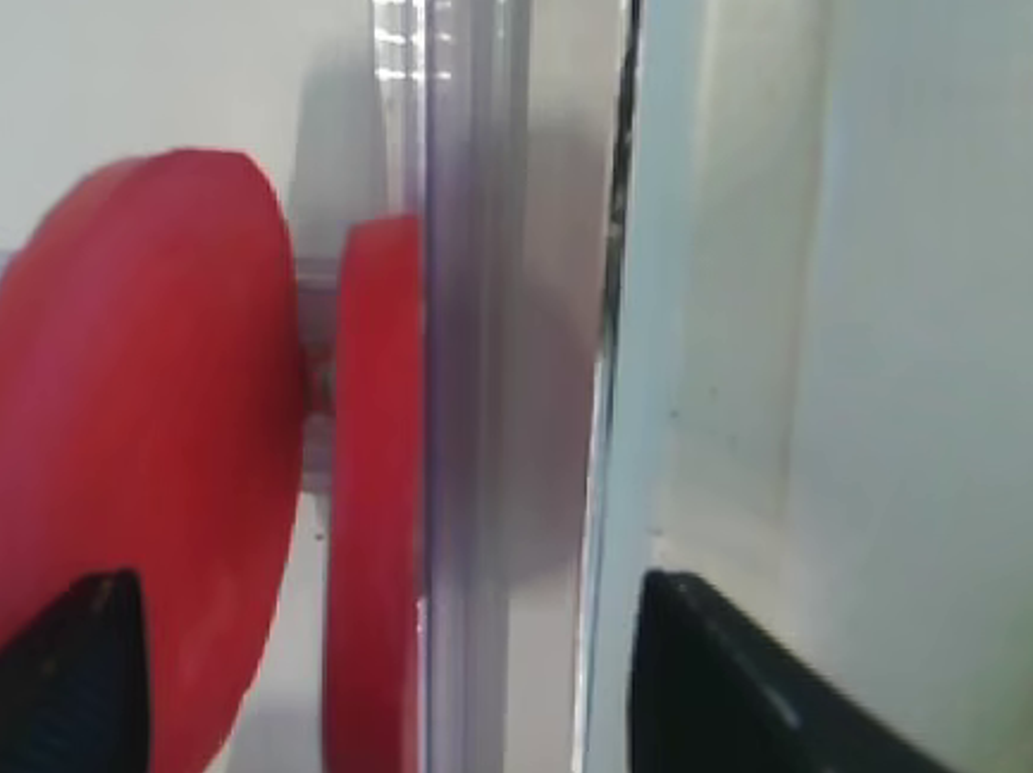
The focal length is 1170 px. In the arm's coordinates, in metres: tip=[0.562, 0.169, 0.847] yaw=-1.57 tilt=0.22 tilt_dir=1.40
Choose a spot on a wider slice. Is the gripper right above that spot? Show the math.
Wider slice: at (125, 475)
Where the gripper would land: (387, 617)
Error right in the image ~ -0.026 m
Error up in the image ~ 0.016 m
Image right, in the arm's axes = (cos(yaw), sin(yaw)) = (cos(-1.57), sin(-1.57)) = (0.001, -1.000)
Image up, in the arm's axes = (-sin(yaw), cos(yaw)) = (1.000, 0.001)
Move = error right * image right + error up * image up = -0.026 * (0.001, -1.000) + 0.016 * (1.000, 0.001) = (0.016, 0.026) m
Target = tip + move = (0.562, 0.169) + (0.016, 0.026) = (0.578, 0.195) m
Distance to move = sqrt(0.016**2 + 0.026**2) = 0.031 m
Lined up (within 0.02 m)? 0.031 >= 0.02, so no
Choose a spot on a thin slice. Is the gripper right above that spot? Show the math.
Thin slice: at (375, 547)
Where the gripper would land: (387, 617)
Error right in the image ~ 0.002 m
Error up in the image ~ 0.015 m
Image right, in the arm's axes = (cos(yaw), sin(yaw)) = (cos(-1.57), sin(-1.57)) = (0.001, -1.000)
Image up, in the arm's axes = (-sin(yaw), cos(yaw)) = (1.000, 0.001)
Move = error right * image right + error up * image up = 0.002 * (0.001, -1.000) + 0.015 * (1.000, 0.001) = (0.015, -0.002) m
Target = tip + move = (0.562, 0.169) + (0.015, -0.002) = (0.577, 0.167) m
Distance to move = sqrt(0.015**2 + (-0.002)**2) = 0.015 m
Lined up (within 0.02 m)? 0.015 < 0.02, so yes
